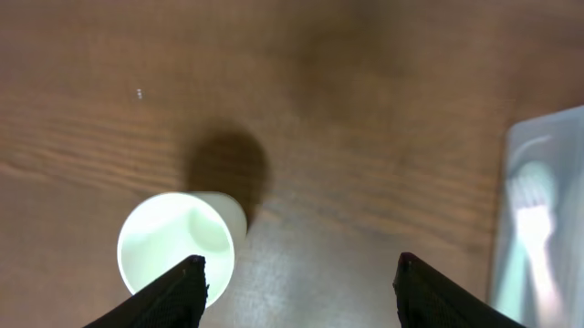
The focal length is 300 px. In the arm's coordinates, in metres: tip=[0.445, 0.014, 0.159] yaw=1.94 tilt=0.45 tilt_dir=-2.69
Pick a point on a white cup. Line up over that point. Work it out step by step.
White cup: at (181, 224)
Going straight down, the gripper lands at: (300, 200)
Gap right in the picture: about -0.099 m
Gap up in the picture: about -0.017 m
Picture right, in the arm's axes = (cos(yaw), sin(yaw)) = (cos(1.94), sin(1.94)) = (-0.361, 0.933)
Picture up, in the arm's axes = (-sin(yaw), cos(yaw)) = (-0.933, -0.361)
Move = gap right * picture right + gap up * picture up = -0.099 * (-0.361, 0.933) + (-0.017) * (-0.933, -0.361) = (0.052, -0.086) m
Target = tip + move = (0.445, 0.014) + (0.052, -0.086) = (0.497, -0.072) m
Length of the move = sqrt(0.052^2 + (-0.086)^2) = 0.100 m
Lined up before the move (within 0.02 m)? 0.100 >= 0.02, so no
